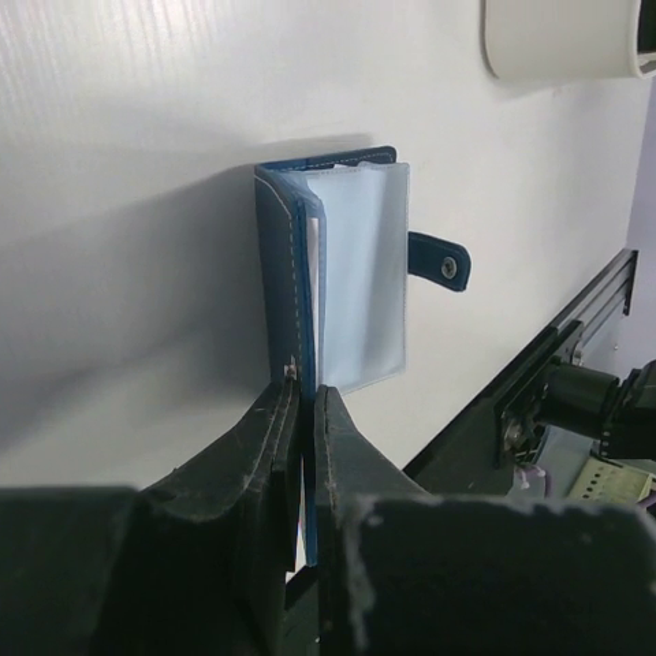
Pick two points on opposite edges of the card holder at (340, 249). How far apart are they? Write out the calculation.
Real size ≈ 9.5 cm
Edges: (355, 152), (376, 380)
Size in the image = √((376 − 355)² + (380 − 152)²) = 229 px
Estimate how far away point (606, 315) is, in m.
0.658
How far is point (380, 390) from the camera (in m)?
0.304
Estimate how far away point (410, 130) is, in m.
0.264
